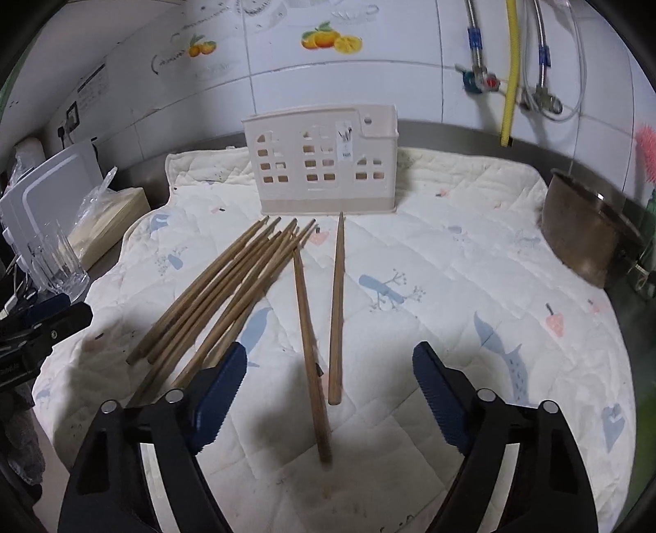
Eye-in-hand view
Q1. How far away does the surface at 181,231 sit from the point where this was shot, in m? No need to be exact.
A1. 0.34

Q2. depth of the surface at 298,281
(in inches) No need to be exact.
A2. 9

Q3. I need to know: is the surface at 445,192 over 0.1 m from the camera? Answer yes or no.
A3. Yes

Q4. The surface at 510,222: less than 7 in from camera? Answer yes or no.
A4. No

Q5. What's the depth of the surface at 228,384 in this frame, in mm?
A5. 87

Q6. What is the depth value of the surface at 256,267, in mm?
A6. 250

